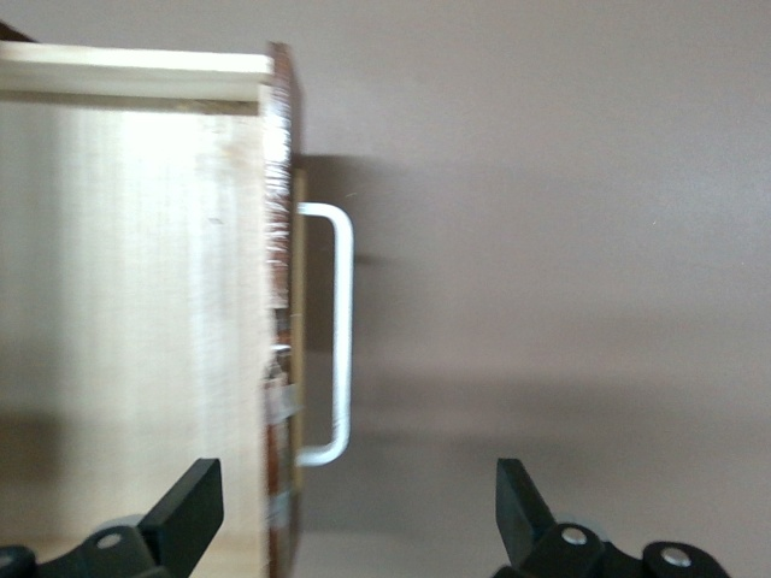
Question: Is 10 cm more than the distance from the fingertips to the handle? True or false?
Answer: False.

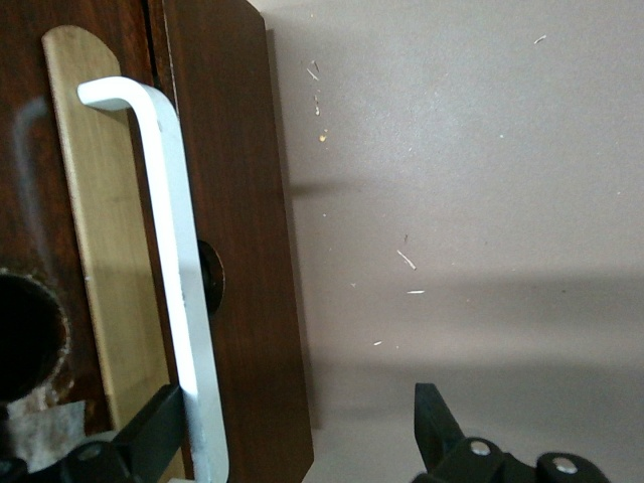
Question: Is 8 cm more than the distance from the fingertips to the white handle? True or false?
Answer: False.

